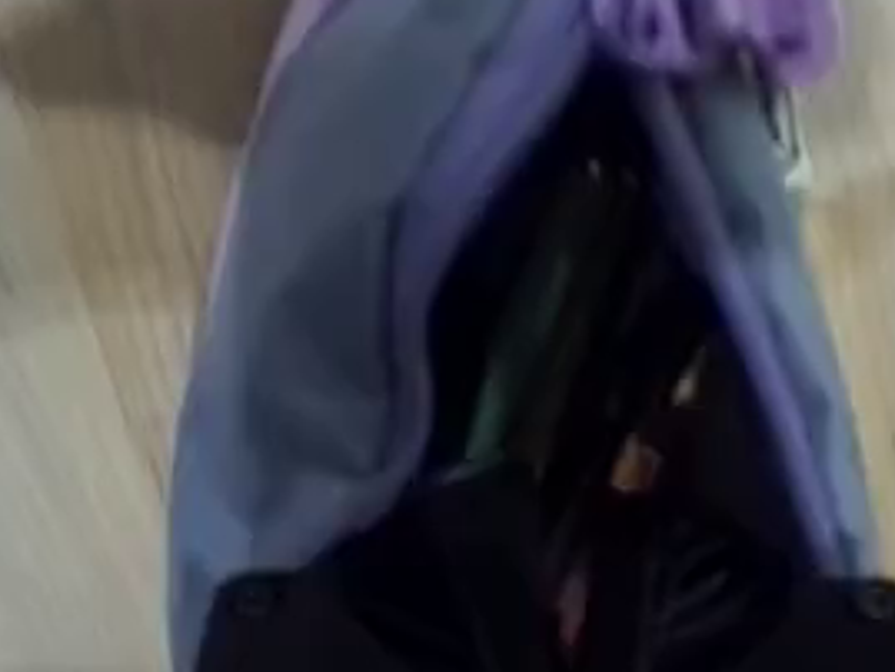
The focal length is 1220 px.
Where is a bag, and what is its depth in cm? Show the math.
Location: (563, 18)
Edge pixels: (219, 272), (797, 232)
Apparent size = sqrt((797 - 219)^2 + (272 - 232)^2) = 579 px
Real size: about 8.9 cm
Distance = focal length * real size / apparent size = 1220 * 8.9 / 579 = 18.8 cm
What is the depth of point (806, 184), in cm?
25.5
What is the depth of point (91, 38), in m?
0.220
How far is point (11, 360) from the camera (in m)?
0.236
